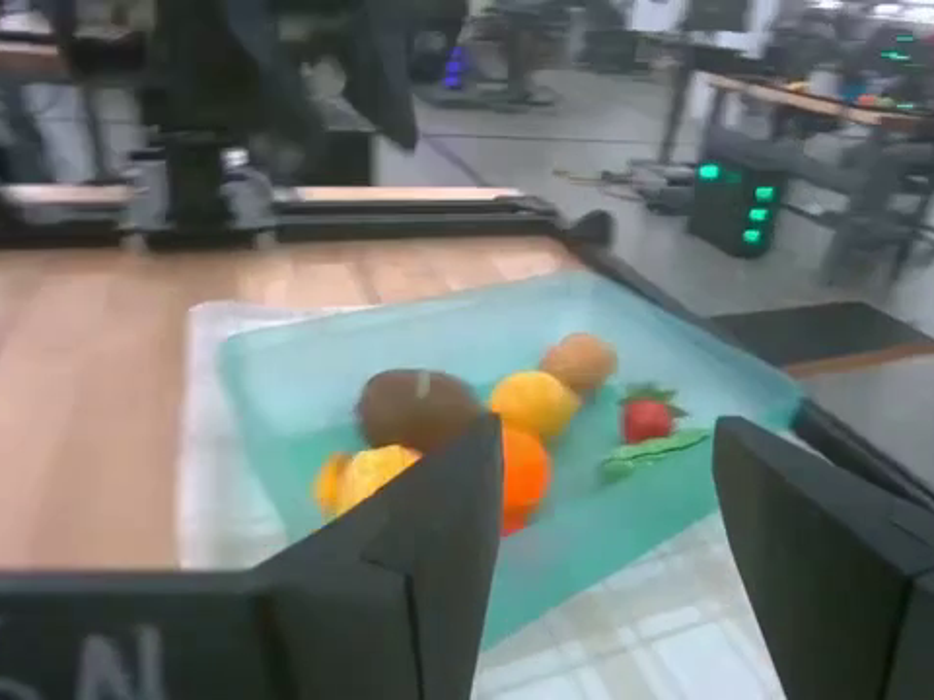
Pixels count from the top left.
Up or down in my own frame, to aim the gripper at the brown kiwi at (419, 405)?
down
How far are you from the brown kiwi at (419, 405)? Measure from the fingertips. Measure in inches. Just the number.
9.0
